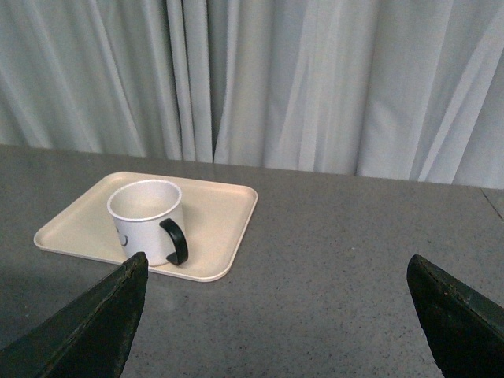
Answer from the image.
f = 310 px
Any idea how wide the mug is? No need to be exact.
~8 centimetres
Tell me the actual length of the mug. No need to be exact.
~12 centimetres
Report the depth value at the mug. No need to be exact.
~46 centimetres
